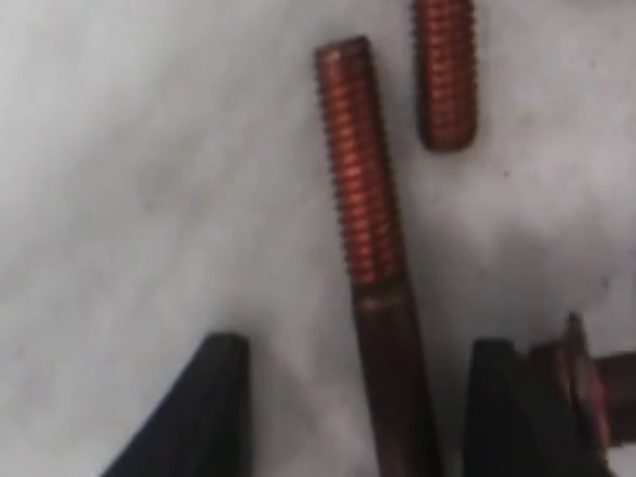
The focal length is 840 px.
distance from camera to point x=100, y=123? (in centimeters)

10.7 centimeters

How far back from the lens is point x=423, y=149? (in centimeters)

11.2 centimeters

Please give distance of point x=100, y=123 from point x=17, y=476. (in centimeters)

5.0 centimeters

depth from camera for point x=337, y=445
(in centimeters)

12.5 centimeters

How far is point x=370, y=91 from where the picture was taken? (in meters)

0.103 meters

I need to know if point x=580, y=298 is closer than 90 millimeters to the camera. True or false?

false

